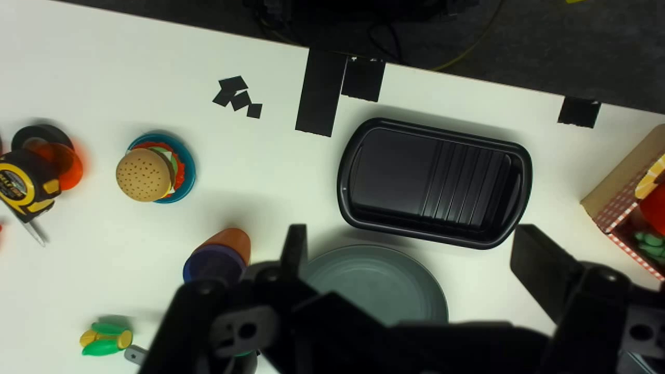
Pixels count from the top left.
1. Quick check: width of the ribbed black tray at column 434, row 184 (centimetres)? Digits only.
15.4
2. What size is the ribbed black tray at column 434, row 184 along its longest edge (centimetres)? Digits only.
26.1
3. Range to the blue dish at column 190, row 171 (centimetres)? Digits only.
52.4
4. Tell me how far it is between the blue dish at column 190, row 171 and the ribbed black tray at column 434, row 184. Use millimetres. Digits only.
337
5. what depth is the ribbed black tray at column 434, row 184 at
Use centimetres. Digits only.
53.1
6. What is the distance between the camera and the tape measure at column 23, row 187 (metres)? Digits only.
0.472
